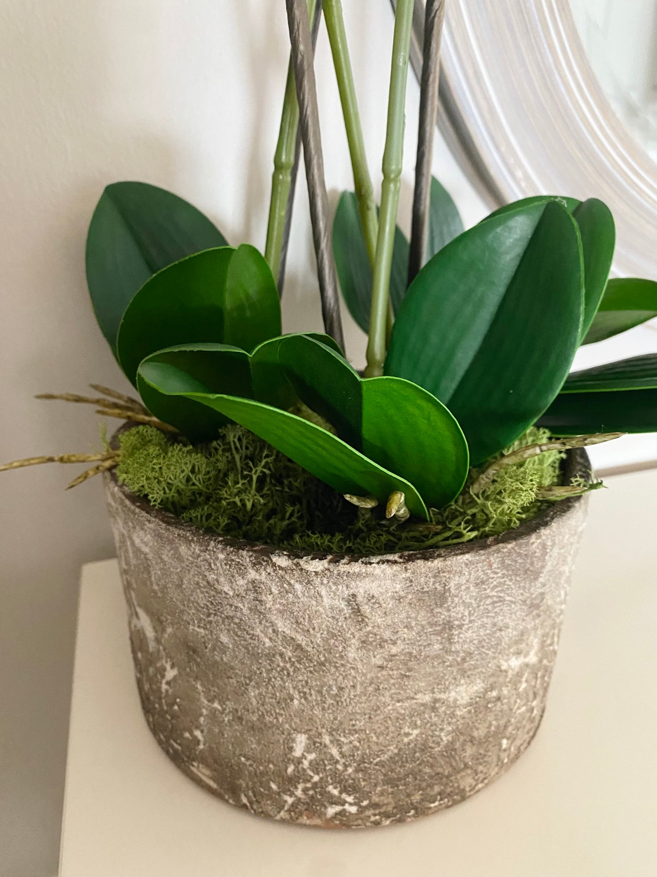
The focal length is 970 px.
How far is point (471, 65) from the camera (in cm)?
56.7
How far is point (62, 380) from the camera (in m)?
0.587
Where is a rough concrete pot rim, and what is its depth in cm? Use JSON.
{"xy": [519, 532], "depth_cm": 40.5}
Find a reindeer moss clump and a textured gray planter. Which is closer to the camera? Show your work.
Reindeer moss clump: at (306, 503), depth ~ 45.7 cm
Textured gray planter: at (343, 662), depth ~ 40.1 cm
Compare the depths: 40.1 < 45.7
Closer: textured gray planter
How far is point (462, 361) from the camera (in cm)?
41.5
